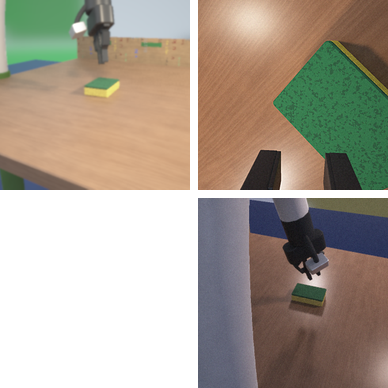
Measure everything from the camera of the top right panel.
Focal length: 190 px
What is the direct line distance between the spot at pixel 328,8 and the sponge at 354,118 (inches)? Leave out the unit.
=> 3.3
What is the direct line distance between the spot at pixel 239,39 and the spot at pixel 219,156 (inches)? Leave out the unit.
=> 5.8
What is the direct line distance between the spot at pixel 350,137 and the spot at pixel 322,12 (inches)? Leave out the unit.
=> 3.8
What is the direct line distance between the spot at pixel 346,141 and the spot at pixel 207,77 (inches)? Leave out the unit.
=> 6.4
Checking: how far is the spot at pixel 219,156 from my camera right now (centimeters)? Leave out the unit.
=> 24.3
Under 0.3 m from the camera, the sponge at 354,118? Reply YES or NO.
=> YES
